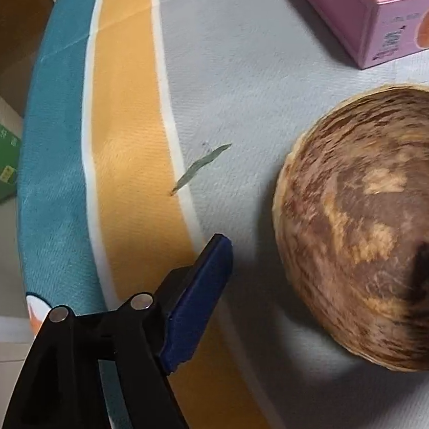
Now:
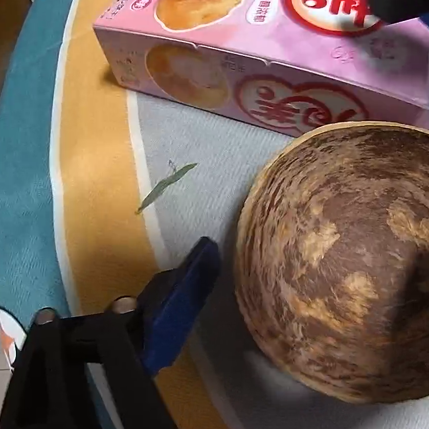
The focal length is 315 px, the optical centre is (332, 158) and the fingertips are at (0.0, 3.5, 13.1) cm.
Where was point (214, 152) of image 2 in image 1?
[249, 131]
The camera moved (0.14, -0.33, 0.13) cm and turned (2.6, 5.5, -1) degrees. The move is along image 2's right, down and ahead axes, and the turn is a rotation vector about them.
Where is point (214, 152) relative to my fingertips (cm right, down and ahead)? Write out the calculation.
Match in image 1: (249, 131)
Lens distortion: small
Without the rotation = (249, 131) rotated by (-2.6, -5.5, 1) degrees = (216, 143)
Disparity in y = 143 - 152 = -9 px, too small to triangulate
Depth ~ 11.4 cm
Right of the camera ~ -4.5 cm
Down from the camera ~ -0.3 cm
Offset = (right, down, depth) - fingertips = (-4.5, -0.3, 11.4) - (0.0, 3.5, 13.1) = (-4.5, -3.8, -1.7) cm
Is that point where the fingertips would close? no
